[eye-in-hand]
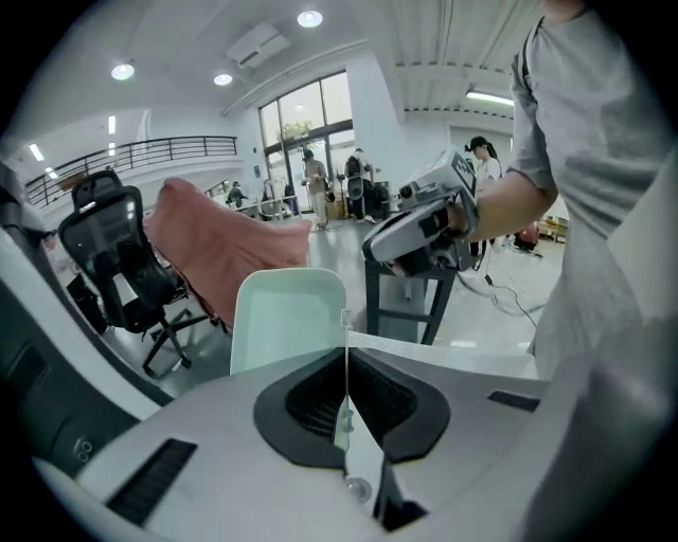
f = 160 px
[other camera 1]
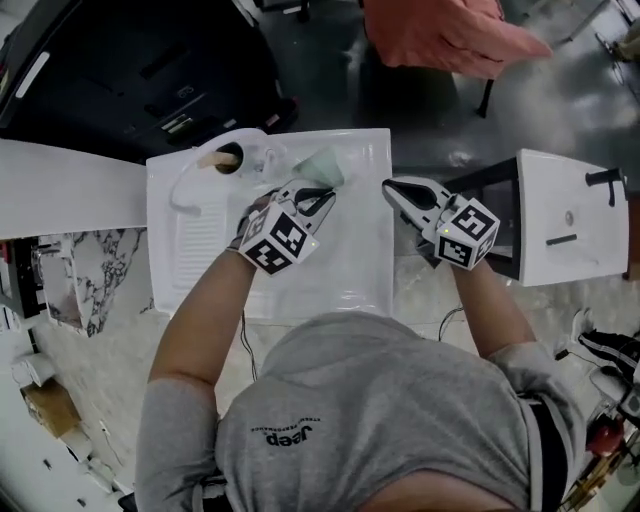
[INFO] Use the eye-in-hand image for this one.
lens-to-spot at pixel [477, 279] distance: 5.4 feet.
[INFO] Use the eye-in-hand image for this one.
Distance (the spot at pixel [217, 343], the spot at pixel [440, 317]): 4.4 feet.
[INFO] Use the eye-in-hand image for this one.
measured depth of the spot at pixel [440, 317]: 2.3 feet.
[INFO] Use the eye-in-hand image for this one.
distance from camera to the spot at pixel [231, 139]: 14.5 feet.
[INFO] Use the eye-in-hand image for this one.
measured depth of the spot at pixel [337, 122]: 11.6 feet.
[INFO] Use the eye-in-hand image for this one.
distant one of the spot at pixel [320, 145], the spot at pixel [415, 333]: The spot at pixel [320, 145].
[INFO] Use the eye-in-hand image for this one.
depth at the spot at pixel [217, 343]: 2.8 feet.
